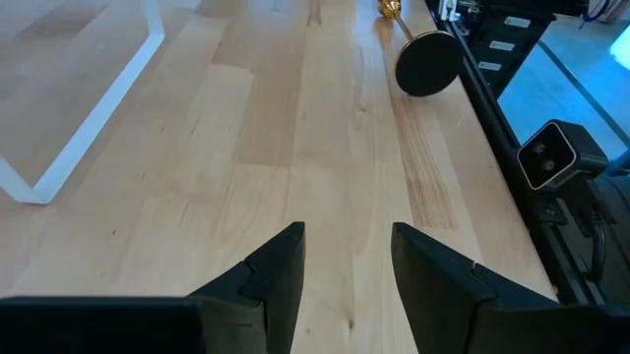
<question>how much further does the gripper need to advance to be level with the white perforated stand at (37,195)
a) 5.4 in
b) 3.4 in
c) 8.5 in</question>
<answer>b)</answer>
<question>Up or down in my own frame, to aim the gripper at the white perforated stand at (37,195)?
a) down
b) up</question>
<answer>a)</answer>
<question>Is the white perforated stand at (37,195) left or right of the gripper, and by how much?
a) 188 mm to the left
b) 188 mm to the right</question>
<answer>a)</answer>
